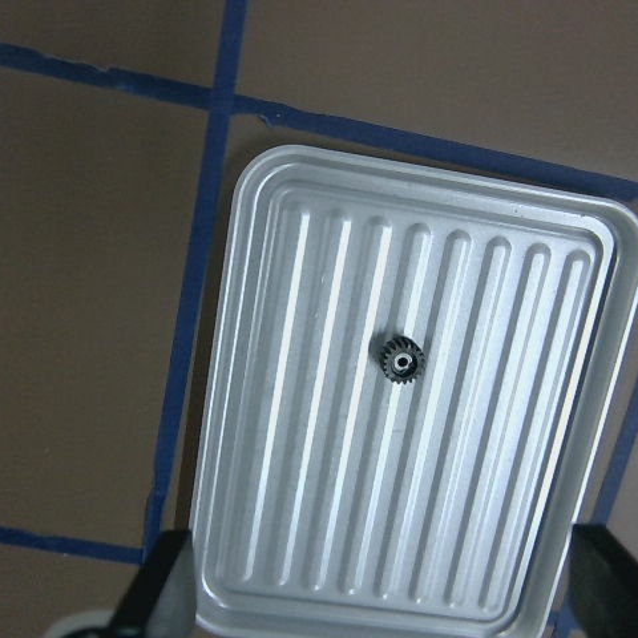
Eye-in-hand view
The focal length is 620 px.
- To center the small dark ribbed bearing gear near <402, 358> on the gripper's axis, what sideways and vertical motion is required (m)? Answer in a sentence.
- The end effector points straight at the small dark ribbed bearing gear near <402, 358> after shifting 0.022 metres to the right and 0.022 metres up.
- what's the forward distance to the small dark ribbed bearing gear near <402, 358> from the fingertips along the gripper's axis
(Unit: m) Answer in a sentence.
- The gripper's remaining advance to be level with the small dark ribbed bearing gear near <402, 358> is 0.152 metres.
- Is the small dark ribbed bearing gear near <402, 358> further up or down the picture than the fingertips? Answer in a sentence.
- The small dark ribbed bearing gear near <402, 358> is further up in the picture.
